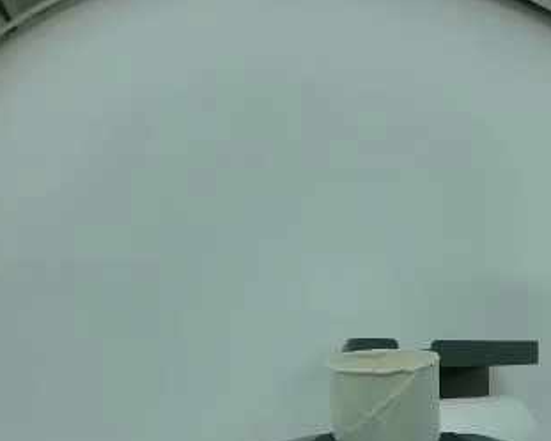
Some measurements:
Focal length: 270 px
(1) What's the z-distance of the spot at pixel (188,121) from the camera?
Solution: Depth: 45.6 cm.
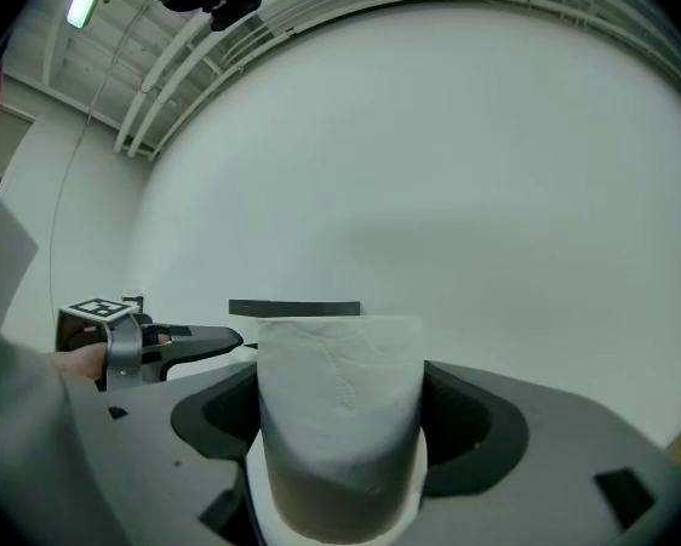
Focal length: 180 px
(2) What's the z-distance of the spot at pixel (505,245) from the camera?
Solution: Depth: 18.2 cm.
